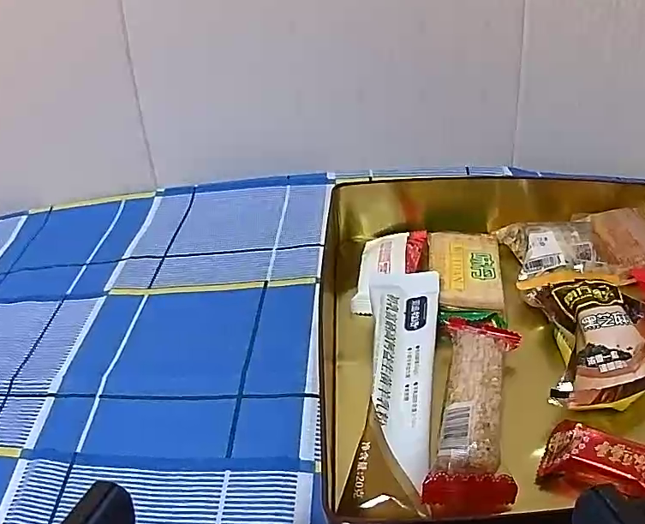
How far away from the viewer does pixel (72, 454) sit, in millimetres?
265 mm
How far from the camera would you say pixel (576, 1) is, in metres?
0.439 m
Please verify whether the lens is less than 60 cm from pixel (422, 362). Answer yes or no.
yes
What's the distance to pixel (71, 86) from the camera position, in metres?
0.504 m
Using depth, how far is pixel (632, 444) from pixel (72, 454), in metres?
0.303 m
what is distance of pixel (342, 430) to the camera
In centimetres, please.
26.6 cm
